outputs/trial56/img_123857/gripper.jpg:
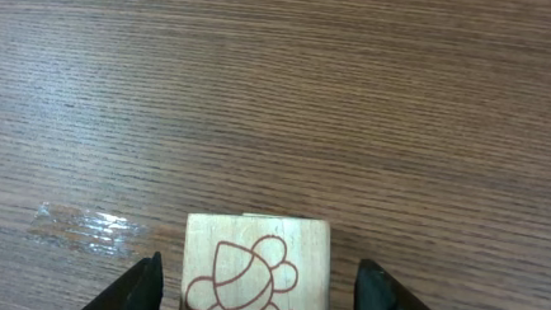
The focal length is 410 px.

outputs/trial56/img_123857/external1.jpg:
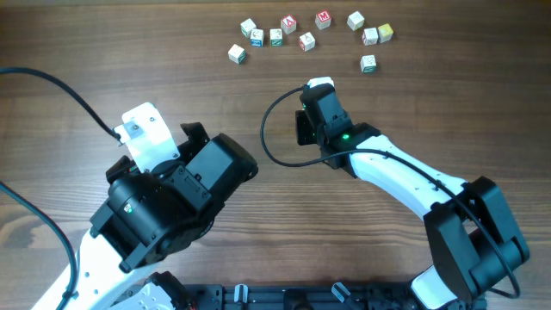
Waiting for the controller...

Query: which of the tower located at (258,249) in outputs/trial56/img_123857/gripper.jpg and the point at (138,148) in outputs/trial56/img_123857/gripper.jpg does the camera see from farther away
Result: The point at (138,148) in outputs/trial56/img_123857/gripper.jpg is farther.
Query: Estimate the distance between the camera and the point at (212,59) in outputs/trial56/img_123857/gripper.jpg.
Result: The depth is 190 millimeters.
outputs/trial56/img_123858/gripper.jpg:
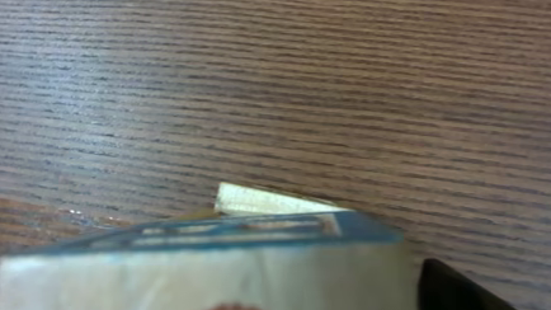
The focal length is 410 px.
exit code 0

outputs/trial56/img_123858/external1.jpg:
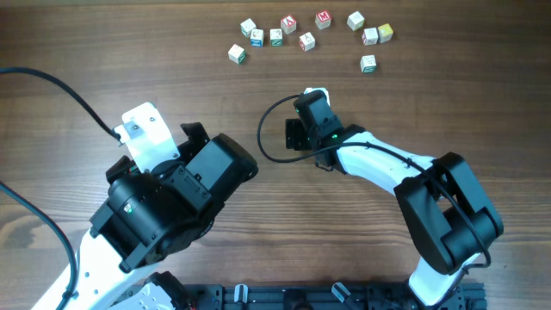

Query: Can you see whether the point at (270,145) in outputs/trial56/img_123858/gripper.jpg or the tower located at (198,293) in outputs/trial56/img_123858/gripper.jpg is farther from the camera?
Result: My answer is the point at (270,145) in outputs/trial56/img_123858/gripper.jpg.
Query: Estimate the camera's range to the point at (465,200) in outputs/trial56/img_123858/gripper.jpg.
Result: Somewhere near 114 millimeters.
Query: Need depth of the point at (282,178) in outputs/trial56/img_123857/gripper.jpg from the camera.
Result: Estimated at 178 millimeters.
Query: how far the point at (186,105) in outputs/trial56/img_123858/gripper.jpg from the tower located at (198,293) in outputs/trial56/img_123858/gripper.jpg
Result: 75 millimeters
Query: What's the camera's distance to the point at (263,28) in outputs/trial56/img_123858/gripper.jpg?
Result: Somewhere near 123 millimeters.
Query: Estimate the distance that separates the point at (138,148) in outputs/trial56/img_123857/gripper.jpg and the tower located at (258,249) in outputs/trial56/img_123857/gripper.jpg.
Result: I'd say 117 millimeters.
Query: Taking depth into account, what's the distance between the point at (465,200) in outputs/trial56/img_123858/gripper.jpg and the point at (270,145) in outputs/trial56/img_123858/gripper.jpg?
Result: Estimated: 55 millimeters.
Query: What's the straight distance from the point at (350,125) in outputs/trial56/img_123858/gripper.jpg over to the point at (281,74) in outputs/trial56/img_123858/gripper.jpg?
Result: Estimated: 25 millimeters.
